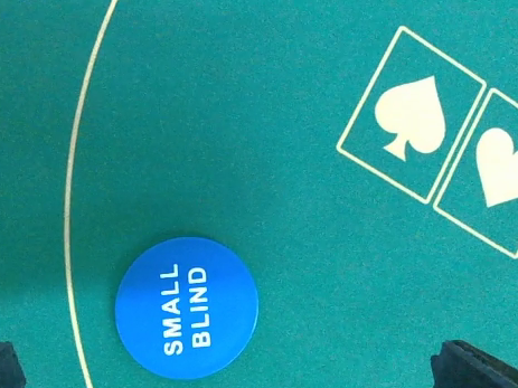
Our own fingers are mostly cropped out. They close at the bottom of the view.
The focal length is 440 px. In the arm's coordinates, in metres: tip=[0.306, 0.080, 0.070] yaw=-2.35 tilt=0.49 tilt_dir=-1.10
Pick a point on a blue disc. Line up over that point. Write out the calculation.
Blue disc: pixel (186, 300)
Spot straight below the gripper: (198, 317)
Gap right in the picture ≈ -0.004 m
Gap up in the picture ≈ 0.006 m
Picture right, in the arm's axes = (cos(yaw), sin(yaw)) = (cos(-2.35), sin(-2.35)) = (-0.703, -0.711)
Picture up, in the arm's axes = (-sin(yaw), cos(yaw)) = (0.711, -0.703)
Move = gap right · picture right + gap up · picture up = -0.004 · (-0.703, -0.711) + 0.006 · (0.711, -0.703) = (0.007, -0.001) m
Target = tip + move = (0.306, 0.080) + (0.007, -0.001) = (0.313, 0.079) m
Distance to move = √(0.007² + (-0.001)²) = 0.007 m
Lined up to begin with (within 0.02 m)? 0.007 < 0.02, so yes
